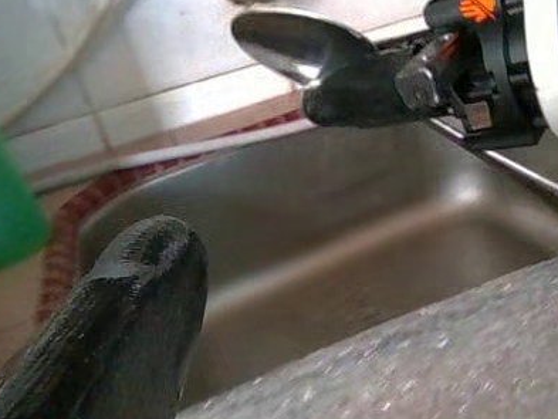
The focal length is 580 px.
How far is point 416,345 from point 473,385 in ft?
0.08

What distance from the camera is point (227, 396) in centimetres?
18.7

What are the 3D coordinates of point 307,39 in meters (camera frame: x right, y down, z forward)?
(0.013, -0.075, 0.253)

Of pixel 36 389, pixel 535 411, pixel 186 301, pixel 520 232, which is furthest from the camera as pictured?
pixel 520 232

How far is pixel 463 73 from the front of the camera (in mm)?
198

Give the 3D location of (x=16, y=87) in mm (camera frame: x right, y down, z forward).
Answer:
(-218, -102, 509)

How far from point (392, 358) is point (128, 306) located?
12.5cm

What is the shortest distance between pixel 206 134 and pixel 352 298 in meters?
0.20

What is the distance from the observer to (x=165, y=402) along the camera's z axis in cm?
8.3

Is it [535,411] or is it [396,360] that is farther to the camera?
[396,360]

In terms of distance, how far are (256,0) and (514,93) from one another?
374 mm

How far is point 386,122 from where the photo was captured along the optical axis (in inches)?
8.95

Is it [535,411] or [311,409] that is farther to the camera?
[311,409]

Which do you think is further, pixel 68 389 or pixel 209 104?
pixel 209 104

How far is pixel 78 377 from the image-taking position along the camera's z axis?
6.5 centimetres

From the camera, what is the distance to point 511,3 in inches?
7.19

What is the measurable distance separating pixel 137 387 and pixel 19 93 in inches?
19.48

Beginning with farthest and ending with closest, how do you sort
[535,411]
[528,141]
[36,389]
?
[528,141], [535,411], [36,389]

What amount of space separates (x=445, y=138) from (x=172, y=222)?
48.2cm

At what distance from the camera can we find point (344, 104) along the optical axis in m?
0.24

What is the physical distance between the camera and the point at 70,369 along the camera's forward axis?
0.07 m

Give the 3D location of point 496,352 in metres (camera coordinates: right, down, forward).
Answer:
(0.068, 0.045, 0.171)

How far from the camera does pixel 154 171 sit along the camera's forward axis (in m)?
0.49
